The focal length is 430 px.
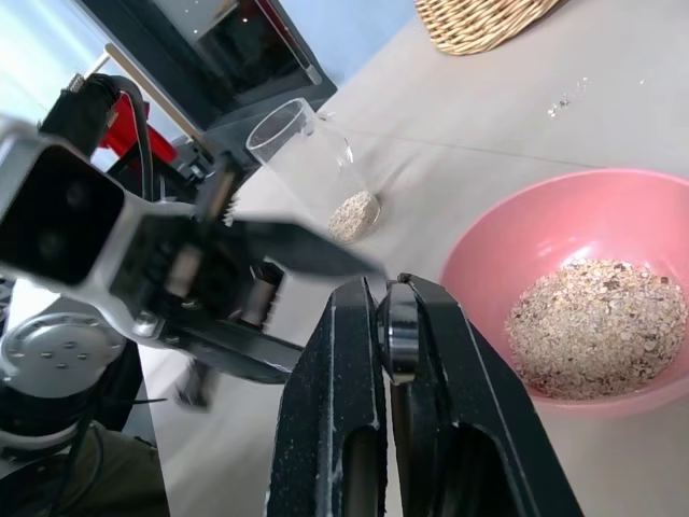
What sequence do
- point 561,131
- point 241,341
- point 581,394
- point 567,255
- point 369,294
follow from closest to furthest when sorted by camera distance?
1. point 369,294
2. point 241,341
3. point 581,394
4. point 567,255
5. point 561,131

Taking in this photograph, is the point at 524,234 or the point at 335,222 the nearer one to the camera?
the point at 524,234

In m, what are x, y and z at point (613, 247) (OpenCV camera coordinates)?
(0.150, -0.007, 0.233)

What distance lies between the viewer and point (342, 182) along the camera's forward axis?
405mm

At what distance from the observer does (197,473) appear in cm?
32.8

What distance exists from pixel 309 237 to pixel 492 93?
34.3cm

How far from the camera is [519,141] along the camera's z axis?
0.357m

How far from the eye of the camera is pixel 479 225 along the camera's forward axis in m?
0.258

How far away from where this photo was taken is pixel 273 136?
0.385 m

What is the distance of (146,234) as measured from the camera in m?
0.163

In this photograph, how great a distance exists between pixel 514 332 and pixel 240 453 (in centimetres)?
21.5

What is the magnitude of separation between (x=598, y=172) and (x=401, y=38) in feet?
1.832

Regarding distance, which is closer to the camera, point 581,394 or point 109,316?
point 109,316

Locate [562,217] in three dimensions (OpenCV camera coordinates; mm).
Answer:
(130, -25, 247)

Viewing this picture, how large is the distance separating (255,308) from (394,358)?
121 mm

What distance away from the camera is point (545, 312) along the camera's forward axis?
0.783 ft

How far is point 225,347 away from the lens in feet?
0.531

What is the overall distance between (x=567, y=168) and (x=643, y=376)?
0.550 ft

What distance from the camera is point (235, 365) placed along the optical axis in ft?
0.551

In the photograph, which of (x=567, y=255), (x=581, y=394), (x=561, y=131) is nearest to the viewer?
(x=581, y=394)

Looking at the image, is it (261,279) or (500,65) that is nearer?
(261,279)

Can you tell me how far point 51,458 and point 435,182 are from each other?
0.369 m

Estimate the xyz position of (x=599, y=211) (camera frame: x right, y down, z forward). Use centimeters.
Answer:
(14.3, -2.7, 23.4)
